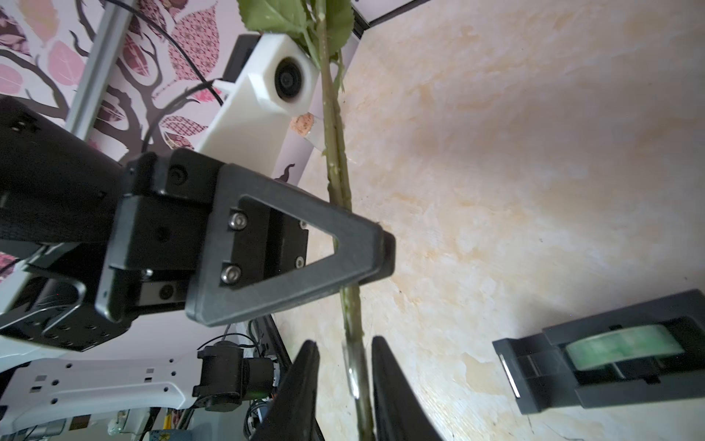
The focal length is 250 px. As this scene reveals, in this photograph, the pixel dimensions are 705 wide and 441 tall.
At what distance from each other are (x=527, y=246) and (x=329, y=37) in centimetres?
25.1

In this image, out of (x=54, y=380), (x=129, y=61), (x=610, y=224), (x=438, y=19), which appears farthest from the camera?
(x=129, y=61)

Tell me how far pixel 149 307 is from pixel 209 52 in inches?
24.09

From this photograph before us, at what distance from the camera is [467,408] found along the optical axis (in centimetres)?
24.0

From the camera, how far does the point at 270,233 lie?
0.424 feet

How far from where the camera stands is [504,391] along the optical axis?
0.22m

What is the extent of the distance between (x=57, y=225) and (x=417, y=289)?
0.32 metres

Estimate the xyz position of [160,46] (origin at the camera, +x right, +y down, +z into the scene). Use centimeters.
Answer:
(-37.0, -31.1, 49.8)

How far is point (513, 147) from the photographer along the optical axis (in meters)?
0.28

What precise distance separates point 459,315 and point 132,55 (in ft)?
2.29

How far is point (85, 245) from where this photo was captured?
0.442 ft

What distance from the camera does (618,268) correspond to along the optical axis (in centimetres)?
19.5

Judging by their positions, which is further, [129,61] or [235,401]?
[129,61]

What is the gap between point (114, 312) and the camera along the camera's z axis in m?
0.09

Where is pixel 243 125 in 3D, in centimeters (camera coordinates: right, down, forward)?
(-5.6, -4.5, 13.7)

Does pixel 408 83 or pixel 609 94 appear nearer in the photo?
pixel 609 94

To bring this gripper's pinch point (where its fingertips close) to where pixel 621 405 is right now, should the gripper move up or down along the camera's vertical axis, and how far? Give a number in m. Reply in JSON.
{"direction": "down", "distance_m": 0.052}

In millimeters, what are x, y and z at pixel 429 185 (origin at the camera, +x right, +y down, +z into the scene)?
(123, -36, 354)

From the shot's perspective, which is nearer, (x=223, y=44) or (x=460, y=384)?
(x=460, y=384)

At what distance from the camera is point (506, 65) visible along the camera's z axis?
1.048 feet

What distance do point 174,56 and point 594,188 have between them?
2.318 ft

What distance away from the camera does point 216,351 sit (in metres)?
0.41

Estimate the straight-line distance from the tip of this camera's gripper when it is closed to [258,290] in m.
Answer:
0.04

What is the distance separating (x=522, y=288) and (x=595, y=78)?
0.680 feet

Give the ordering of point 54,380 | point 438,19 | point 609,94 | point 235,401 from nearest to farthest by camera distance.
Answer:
point 609,94, point 54,380, point 235,401, point 438,19

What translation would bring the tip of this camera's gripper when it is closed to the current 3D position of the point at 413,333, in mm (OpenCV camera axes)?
(86, 88, 209)

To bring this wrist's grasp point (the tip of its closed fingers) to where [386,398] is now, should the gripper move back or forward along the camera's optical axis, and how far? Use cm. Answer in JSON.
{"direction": "back", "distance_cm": 2.9}
